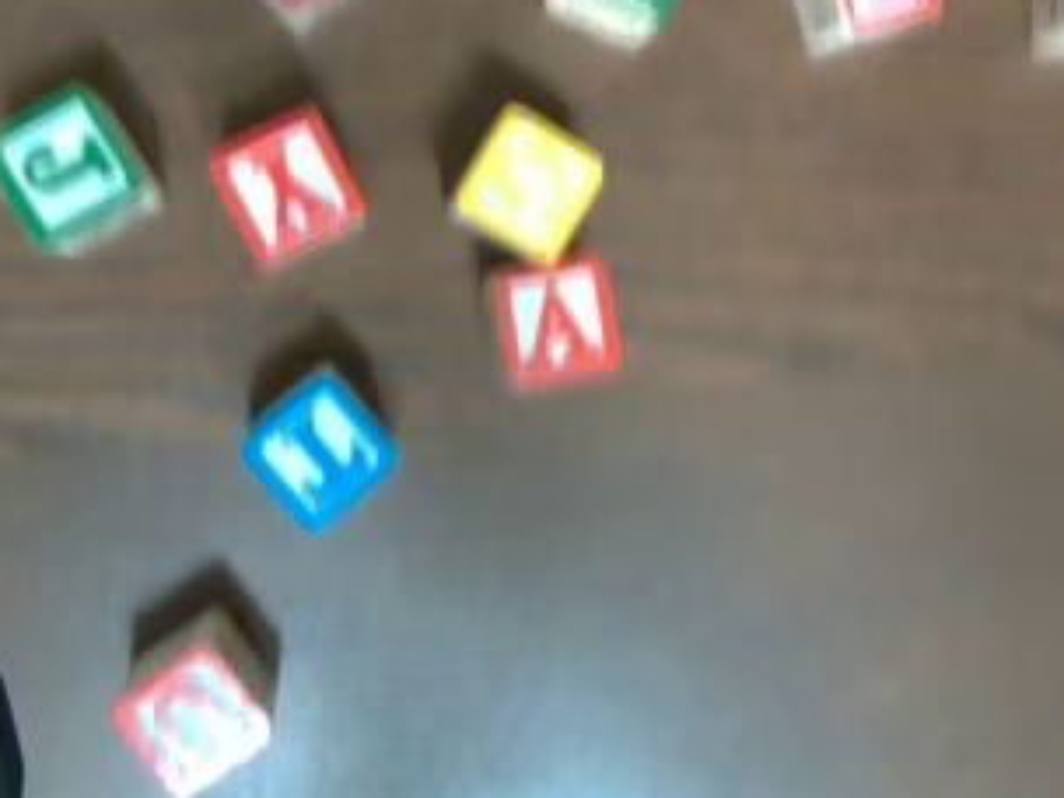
[request] How wide is the blue block at (316,449), for grasping purposes? Use centimetres.
[reply] 3.1 cm
[request] In this image, is the plain yellow-faced cube at (526,190) narrower than 6 cm? Answer yes or no.
[reply] Yes
[request] Roughly how far is the blue block at (316,449) from the plain yellow-faced cube at (526,190) in the actual scene? Use centimetres.
[reply] 8.6 cm
